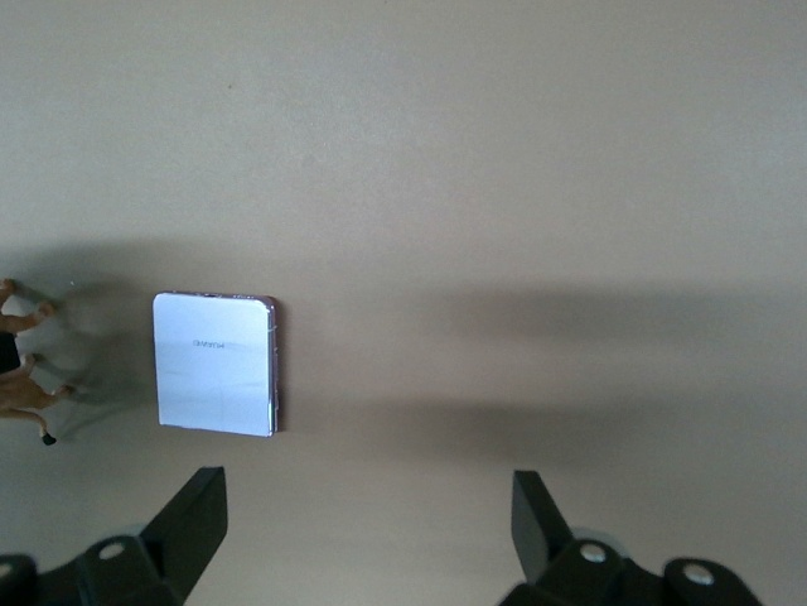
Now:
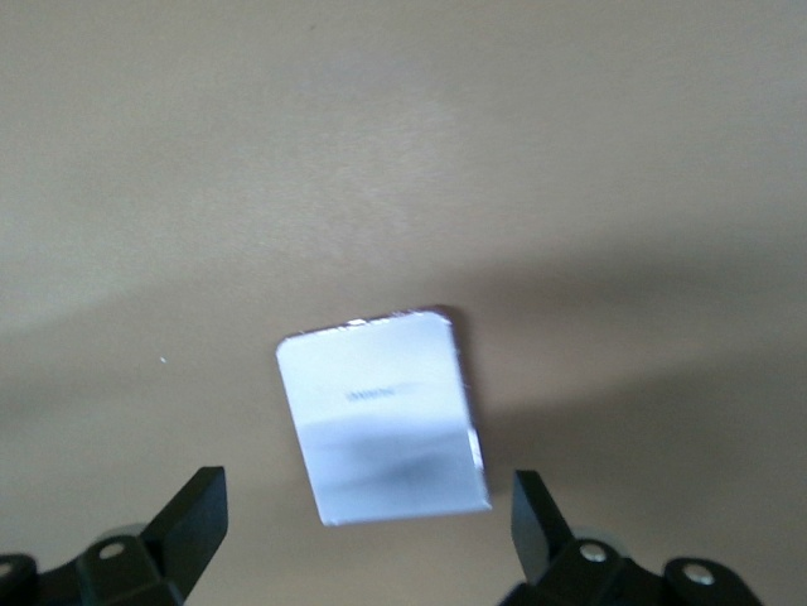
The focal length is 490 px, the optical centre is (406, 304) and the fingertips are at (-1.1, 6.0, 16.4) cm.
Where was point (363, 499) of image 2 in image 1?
[189, 412]
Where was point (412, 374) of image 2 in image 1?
[239, 338]
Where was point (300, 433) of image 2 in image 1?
[157, 358]
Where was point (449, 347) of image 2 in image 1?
[266, 328]
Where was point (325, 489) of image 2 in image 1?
[166, 400]
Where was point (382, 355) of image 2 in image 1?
[222, 320]
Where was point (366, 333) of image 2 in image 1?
[214, 304]
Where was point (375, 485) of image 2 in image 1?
[199, 405]
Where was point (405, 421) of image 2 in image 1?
[228, 368]
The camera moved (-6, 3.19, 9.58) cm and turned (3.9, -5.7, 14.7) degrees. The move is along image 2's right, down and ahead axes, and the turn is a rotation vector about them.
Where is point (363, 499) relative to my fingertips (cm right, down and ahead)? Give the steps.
Match in image 1: (189, 412)
Lens distortion: small
With the camera's turn undone = (189, 412) rotated by (-3.9, 5.7, -14.7) degrees = (278, 488)
Disparity in x = 278 - 363 = -85 px
Pixels from centre = 278 - 406 = -128 px
Depth = (focal length × move right - pixels from centre × move ahead) / disparity = (490 × (-6) - (-128) × 9.58) / (-85) = (-2940 - (-1226.24)) / (-85) = -1713.76 / (-85) = 20.2 cm
Right of the camera = (x - centre x) × depth / focal length = (363 - 406) × 20.2 / 490 = -1.8 cm
Down from the camera = (y - centre y) × depth / focal length = (499 - 304) × 20.2 / 490 = 8.0 cm
From the fingertips = (right, down, depth) - fingertips = (-1.8, 8.0, 20.2) - (-1.1, 6.0, 16.4) = (-0.7, 2.0, 3.8) cm
Between the fingers? no
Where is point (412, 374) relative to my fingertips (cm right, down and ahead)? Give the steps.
Match in image 1: (239, 338)
Lens distortion: small
With the camera's turn undone = (239, 338) rotated by (-3.9, 5.7, -14.7) degrees = (308, 405)
Disparity in x = 308 - 412 = -104 px
Pixels from centre = 308 - 406 = -98 px
Depth = (focal length × move right - pixels from centre × move ahead) / disparity = (490 × (-6) - (-98) × 9.58) / (-104) = (-2940 - (-938.84)) / (-104) = -2001.16 / (-104) = 19.2 cm
Right of the camera = (x - centre x) × depth / focal length = (412 - 406) × 19.2 / 490 = 0.2 cm
Down from the camera = (y - centre y) × depth / focal length = (374 - 304) × 19.2 / 490 = 2.7 cm
From the fingertips = (right, down, depth) - fingertips = (0.2, 2.7, 19.2) - (-1.1, 6.0, 16.4) = (1.3, -3.3, 2.8) cm
Between the fingers? no
